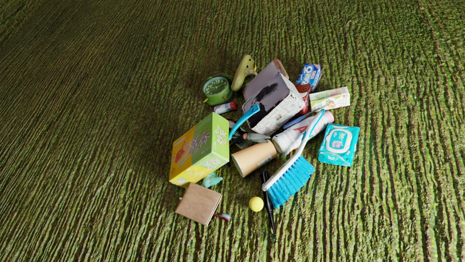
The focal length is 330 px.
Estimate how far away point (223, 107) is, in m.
1.202
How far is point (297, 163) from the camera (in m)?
0.906
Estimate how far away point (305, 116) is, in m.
1.010
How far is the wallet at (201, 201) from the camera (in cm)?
96.9
